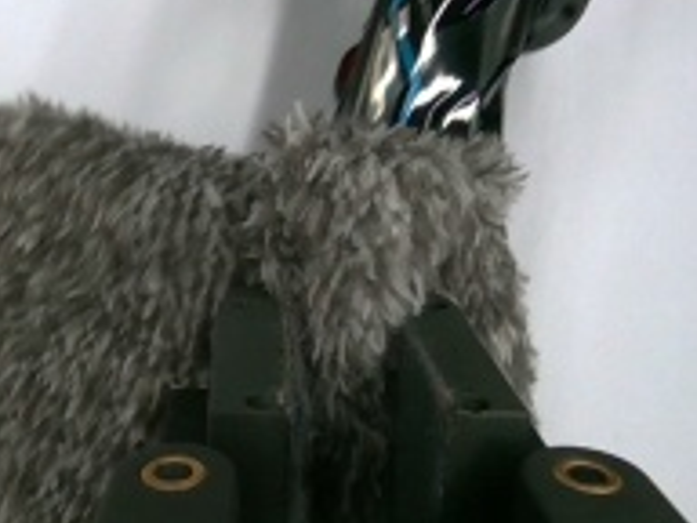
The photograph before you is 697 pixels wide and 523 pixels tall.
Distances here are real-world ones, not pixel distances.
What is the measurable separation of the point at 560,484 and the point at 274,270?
0.05 metres

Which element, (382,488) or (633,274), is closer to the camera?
(382,488)

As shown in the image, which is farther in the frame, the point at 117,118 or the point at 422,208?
the point at 117,118

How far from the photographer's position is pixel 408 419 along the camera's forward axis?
0.293 feet

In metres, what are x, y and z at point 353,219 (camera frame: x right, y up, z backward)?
(0.000, 0.005, -0.100)

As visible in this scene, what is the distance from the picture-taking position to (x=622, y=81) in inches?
8.93

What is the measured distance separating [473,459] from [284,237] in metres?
0.04

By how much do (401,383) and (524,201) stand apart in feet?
0.42

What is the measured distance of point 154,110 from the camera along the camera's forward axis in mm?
196

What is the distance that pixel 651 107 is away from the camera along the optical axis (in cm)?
22.6

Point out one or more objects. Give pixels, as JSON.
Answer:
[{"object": "grey fuzzy cloth", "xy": [92, 296]}]

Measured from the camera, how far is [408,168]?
0.11m

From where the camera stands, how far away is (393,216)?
0.330 ft

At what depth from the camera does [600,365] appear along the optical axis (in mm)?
201

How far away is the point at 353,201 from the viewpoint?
0.10m

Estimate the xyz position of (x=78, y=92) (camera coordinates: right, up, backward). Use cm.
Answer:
(-6.8, 4.3, -19.4)

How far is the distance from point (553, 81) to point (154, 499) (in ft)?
0.61

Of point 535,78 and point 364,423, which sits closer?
point 364,423
